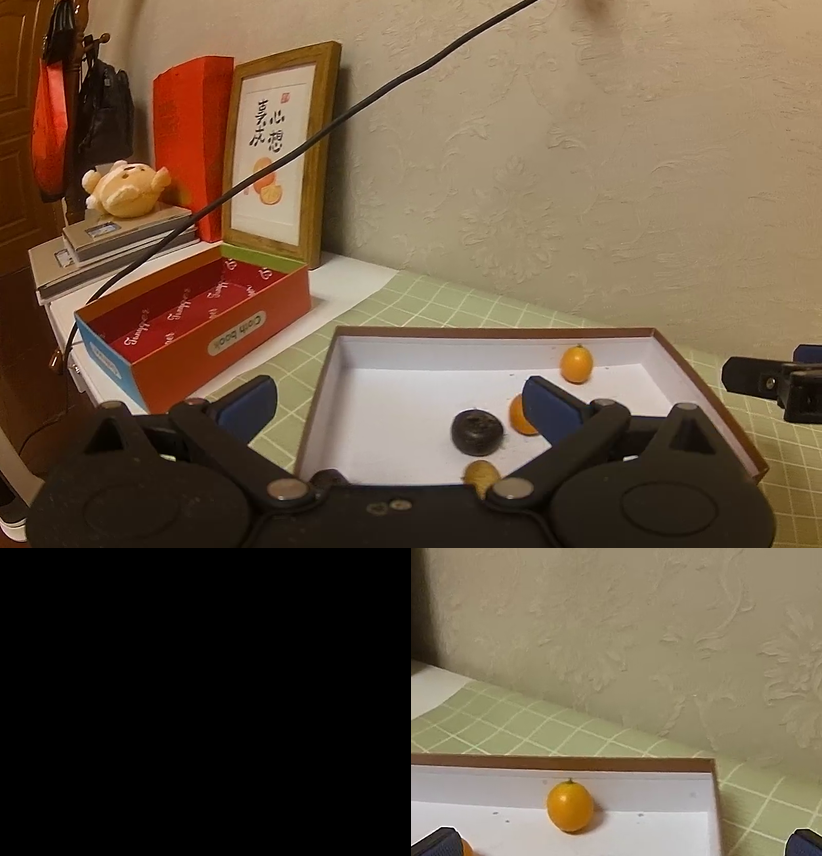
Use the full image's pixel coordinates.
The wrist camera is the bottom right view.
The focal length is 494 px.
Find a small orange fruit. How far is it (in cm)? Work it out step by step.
Pixel: (569, 805)
Edge pixels: (551, 788), (589, 826)
Size in the image = sqrt((589 - 551)^2 + (826 - 788)^2) = 54 px
True size ≈ 3.7 cm
Distance from the camera = focal length * true size / size in the image = 494 * 3.7 / 54 = 33.8 cm
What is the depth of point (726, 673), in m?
0.405
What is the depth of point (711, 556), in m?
0.370
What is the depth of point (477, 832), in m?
0.340
